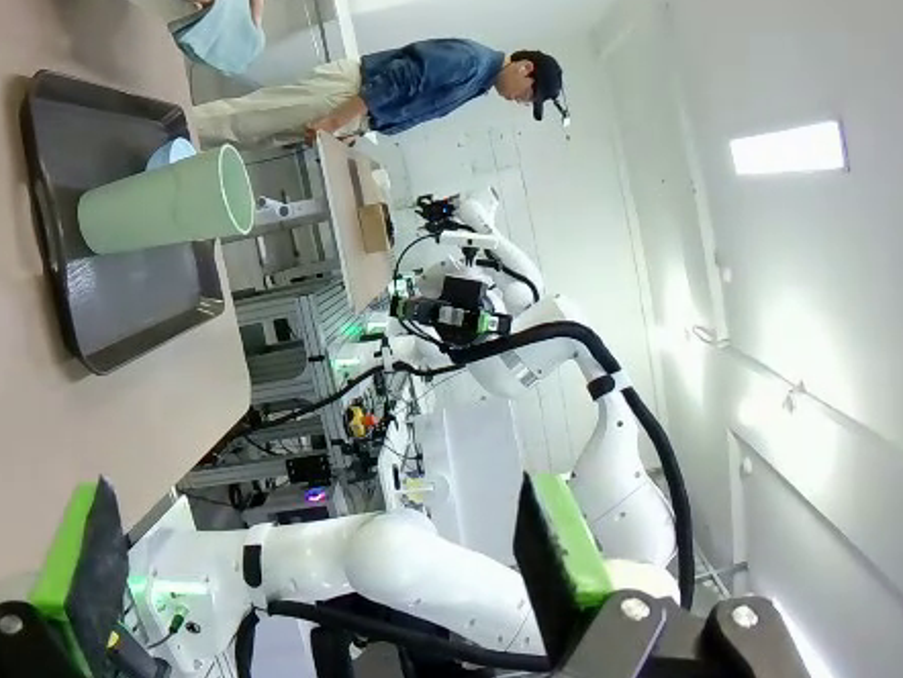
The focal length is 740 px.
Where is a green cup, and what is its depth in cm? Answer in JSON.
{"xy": [197, 199], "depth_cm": 65.2}
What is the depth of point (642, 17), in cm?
405.0
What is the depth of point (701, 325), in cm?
401.0
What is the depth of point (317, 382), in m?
2.482
